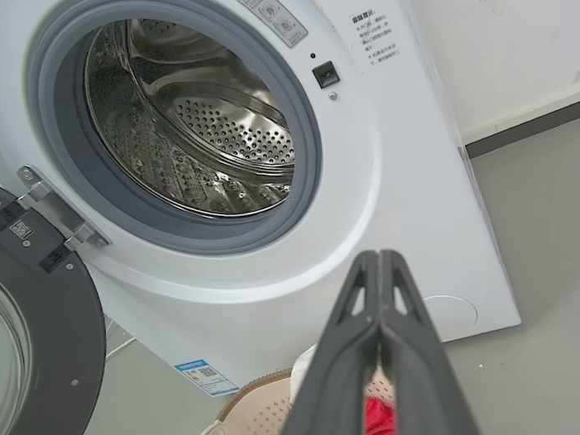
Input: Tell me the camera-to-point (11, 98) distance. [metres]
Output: 0.537m
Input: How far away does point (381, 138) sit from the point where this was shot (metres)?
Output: 0.438m
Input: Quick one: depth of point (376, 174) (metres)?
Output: 0.474m
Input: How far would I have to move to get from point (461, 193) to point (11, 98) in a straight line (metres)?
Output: 0.531m
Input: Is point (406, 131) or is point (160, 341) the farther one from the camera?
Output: Point (160, 341)
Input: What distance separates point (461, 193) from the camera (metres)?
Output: 0.458m
